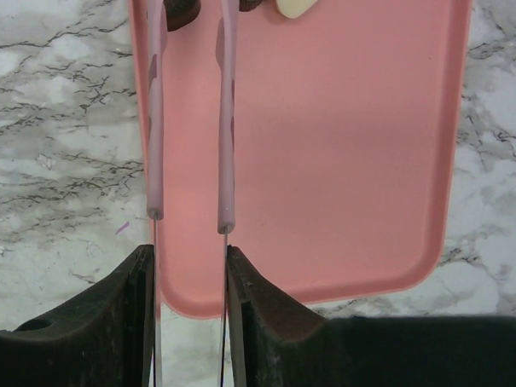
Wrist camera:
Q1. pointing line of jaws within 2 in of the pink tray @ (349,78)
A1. no

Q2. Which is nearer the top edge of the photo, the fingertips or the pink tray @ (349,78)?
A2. the pink tray @ (349,78)

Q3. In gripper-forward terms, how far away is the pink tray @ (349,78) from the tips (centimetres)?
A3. ~14.6 cm

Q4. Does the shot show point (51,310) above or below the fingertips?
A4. below

